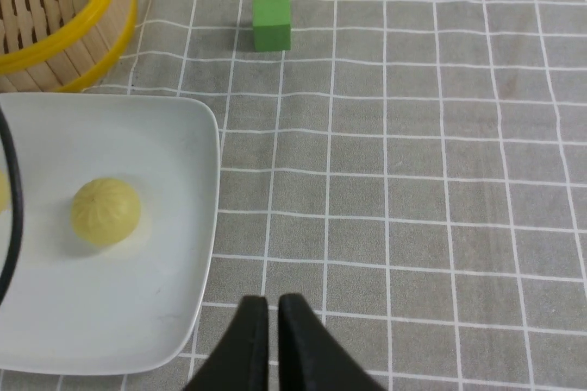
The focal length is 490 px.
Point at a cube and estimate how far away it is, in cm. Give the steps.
Position in the image: (272, 26)
Opposite edges: (253, 25), (290, 25)
Size in the image = 290 − 253 = 37 px
Real size ≈ 3.5 cm
Depth = focal length × real size / size in the image = 490 × 3.5 / 37 = 46.4 cm
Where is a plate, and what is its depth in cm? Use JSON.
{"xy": [95, 318], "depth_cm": 38.6}
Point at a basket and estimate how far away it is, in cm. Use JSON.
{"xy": [54, 41], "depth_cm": 42.8}
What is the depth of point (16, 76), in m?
0.439
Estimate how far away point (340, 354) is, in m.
0.087
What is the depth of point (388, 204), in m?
0.412
